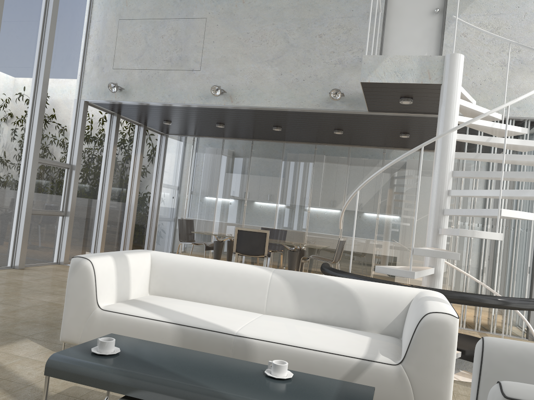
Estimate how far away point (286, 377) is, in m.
2.145
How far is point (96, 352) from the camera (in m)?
2.203
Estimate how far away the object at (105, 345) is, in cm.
221.8
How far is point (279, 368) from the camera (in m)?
2.130
